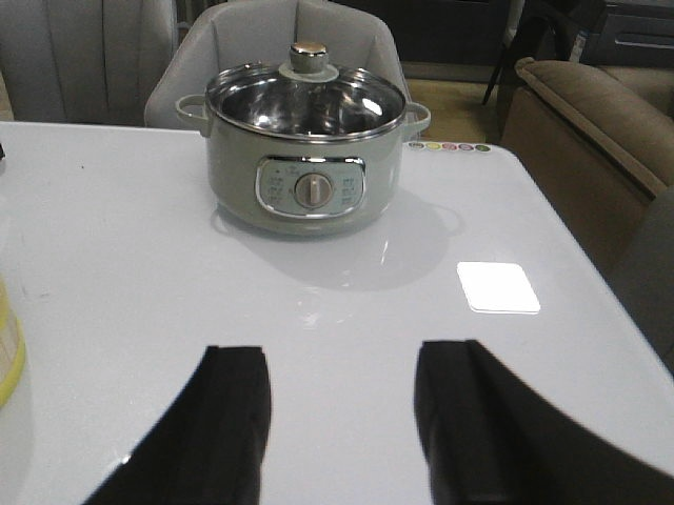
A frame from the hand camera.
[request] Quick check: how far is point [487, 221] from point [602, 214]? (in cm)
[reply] 67.1 cm
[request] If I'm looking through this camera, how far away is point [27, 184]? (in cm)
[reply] 66.9 cm
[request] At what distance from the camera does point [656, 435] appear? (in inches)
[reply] 17.4 in
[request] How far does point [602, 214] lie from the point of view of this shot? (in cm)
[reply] 121.0 cm
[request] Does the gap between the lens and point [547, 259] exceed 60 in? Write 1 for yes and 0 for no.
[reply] 0
